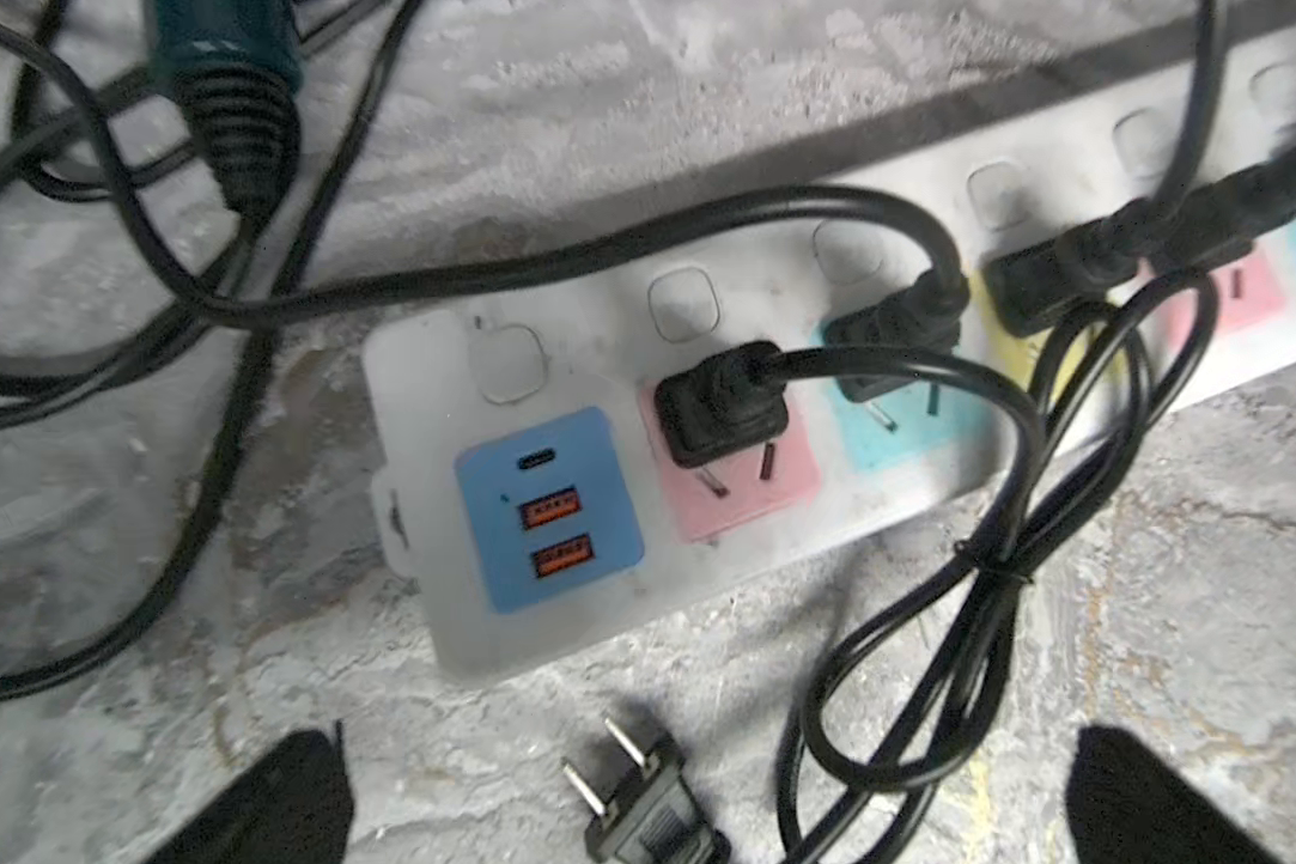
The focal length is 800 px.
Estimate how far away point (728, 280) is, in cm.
18.9
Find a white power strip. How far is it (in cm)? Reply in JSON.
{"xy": [551, 530], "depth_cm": 17.4}
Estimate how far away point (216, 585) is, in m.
0.19
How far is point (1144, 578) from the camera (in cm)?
21.2
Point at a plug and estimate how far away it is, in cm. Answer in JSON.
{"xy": [653, 829], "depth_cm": 17.6}
